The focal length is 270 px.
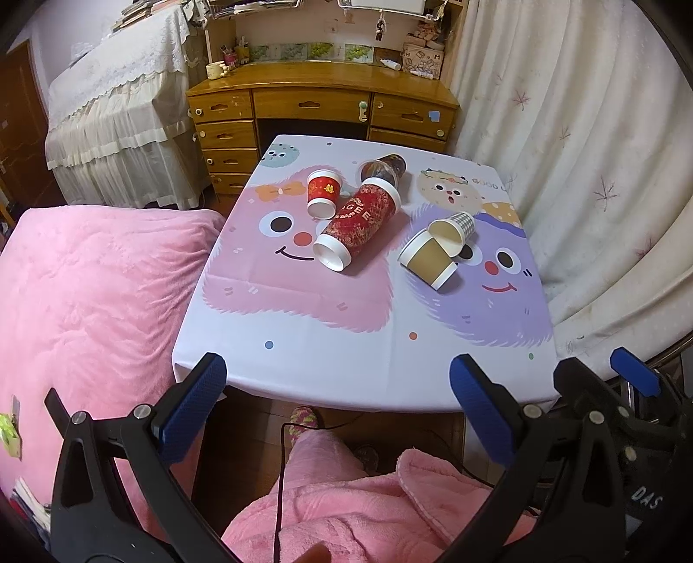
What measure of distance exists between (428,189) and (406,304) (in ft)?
1.07

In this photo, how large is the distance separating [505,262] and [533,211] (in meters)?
0.21

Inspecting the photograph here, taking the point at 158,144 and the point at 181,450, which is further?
the point at 158,144

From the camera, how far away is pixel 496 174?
2.244 feet

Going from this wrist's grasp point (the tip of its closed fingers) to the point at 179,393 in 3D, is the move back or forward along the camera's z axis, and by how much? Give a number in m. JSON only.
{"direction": "back", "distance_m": 0.055}

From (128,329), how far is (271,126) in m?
1.03

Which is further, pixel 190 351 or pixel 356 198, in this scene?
pixel 356 198

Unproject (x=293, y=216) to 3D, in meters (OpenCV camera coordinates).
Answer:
(-0.095, -0.115, 0.524)

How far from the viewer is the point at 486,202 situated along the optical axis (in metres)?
0.60

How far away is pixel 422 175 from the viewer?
2.076ft

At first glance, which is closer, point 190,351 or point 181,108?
point 190,351

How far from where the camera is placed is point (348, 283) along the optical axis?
17.51 inches

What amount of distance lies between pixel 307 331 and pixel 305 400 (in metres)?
0.10

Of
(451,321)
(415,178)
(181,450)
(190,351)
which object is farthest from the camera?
(415,178)

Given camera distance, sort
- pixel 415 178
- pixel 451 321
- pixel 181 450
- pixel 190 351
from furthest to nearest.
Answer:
pixel 415 178, pixel 451 321, pixel 190 351, pixel 181 450

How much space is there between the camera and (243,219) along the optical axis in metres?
0.52

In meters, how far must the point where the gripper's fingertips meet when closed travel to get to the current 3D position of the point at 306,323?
0.28

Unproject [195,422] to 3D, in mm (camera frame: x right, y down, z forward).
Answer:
(-54, 56, 77)

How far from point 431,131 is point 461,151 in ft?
0.58

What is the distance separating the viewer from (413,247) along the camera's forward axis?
41.7 centimetres

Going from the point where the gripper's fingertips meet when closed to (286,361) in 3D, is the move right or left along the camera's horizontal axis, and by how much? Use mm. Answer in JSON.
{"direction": "left", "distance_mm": 78}

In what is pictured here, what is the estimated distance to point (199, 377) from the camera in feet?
0.28

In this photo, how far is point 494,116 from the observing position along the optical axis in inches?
23.84

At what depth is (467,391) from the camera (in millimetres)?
91

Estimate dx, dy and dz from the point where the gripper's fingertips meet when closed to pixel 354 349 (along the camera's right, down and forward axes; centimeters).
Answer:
(2.2, 7.7, 25.3)

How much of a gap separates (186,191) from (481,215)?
1457 mm

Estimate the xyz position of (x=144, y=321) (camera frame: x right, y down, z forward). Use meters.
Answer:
(-0.481, 0.118, 0.516)
